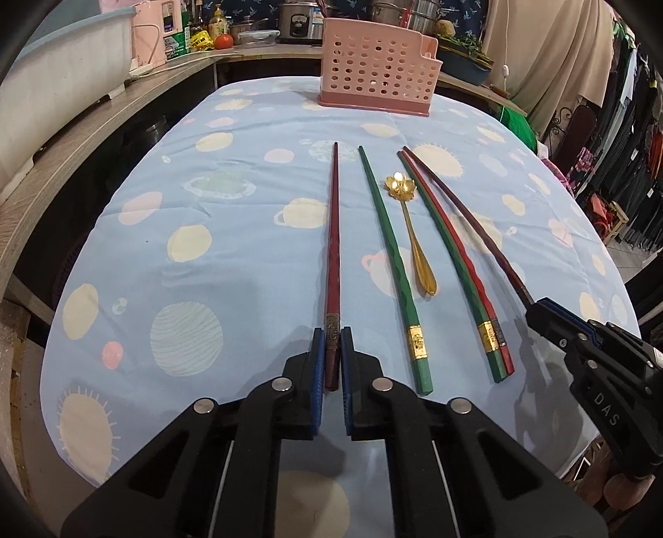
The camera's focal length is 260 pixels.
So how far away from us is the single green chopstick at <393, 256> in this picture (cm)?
about 16.7cm
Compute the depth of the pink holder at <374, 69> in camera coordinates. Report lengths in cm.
about 28.1cm
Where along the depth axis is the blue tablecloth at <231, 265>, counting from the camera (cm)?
about 15.4cm
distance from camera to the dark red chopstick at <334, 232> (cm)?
about 17.3cm
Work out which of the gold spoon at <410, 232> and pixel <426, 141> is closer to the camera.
the gold spoon at <410, 232>
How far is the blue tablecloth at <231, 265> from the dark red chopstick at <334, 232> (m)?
about 0.072m
